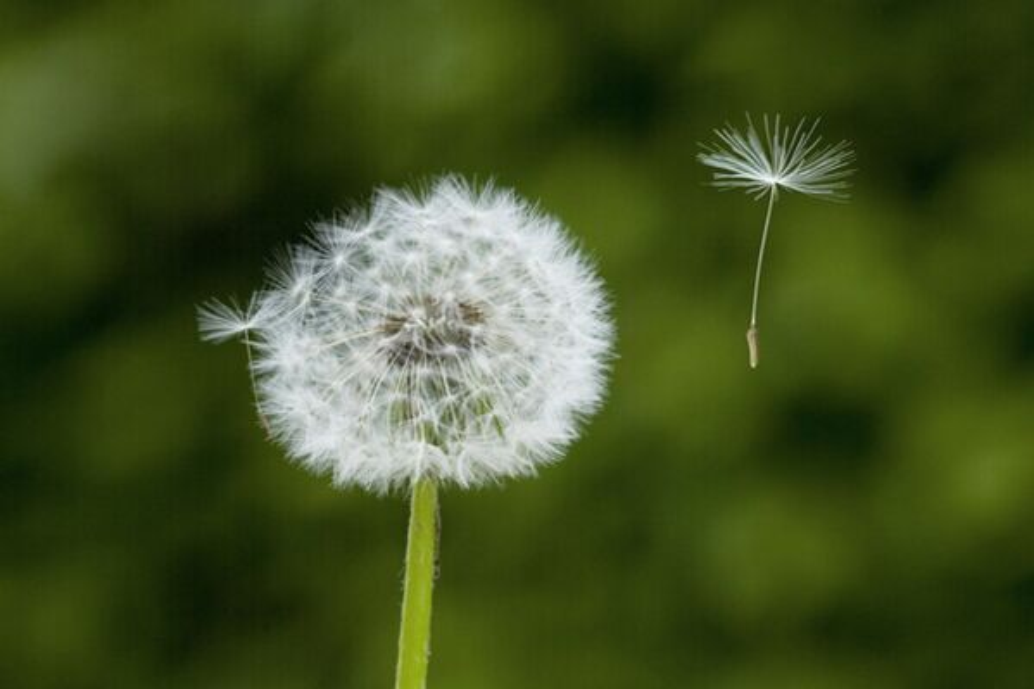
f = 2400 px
(1) What's the real length of the white seed head at (428, 339), longest dimension? Tell me briefly.
Solution: Roughly 4 cm at its longest.
(2) I'm wondering whether the flying dandelion seed at (775, 175) is less wide than 3.1 cm. True or false?
Solution: True
(3) How far is the white seed head at (428, 339) away from the flying dandelion seed at (775, 175)? Tell me briefly.
Solution: roughly 4 cm
(4) How far does the flying dandelion seed at (775, 175) lie from the point of view of this shot? Tell me briefly.
Solution: Maybe 24 cm.
